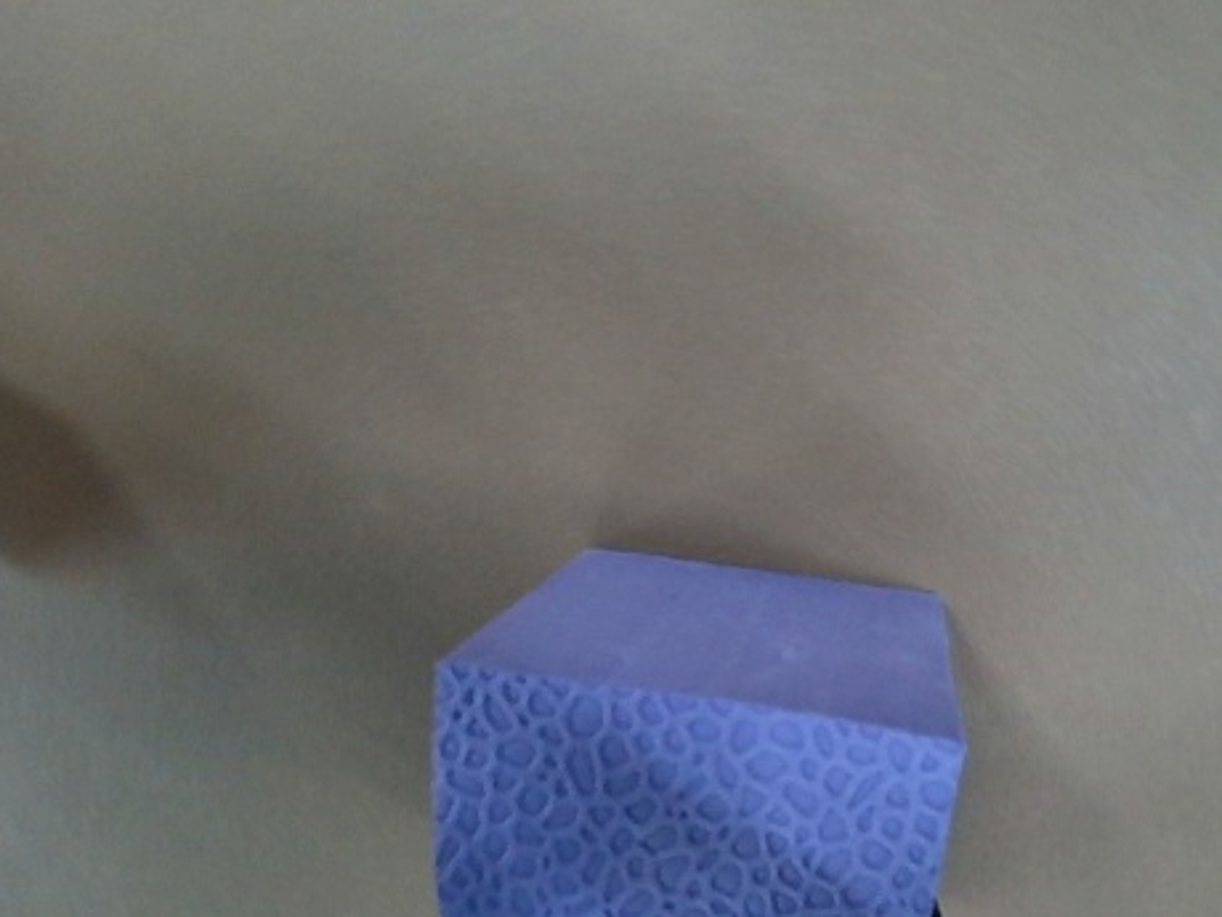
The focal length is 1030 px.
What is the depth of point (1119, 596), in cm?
16.6
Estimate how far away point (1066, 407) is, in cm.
16.1
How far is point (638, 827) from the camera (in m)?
0.115
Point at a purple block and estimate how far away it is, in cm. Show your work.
Location: (697, 764)
Edge pixels: (436, 825), (934, 890)
Span in the image = √((934 − 436)² + (890 − 825)²) = 502 px
Physical span ≈ 5.7 cm
Depth = focal length × physical span ÷ span in the image = 1030 × 5.7 ÷ 502 = 11.7 cm
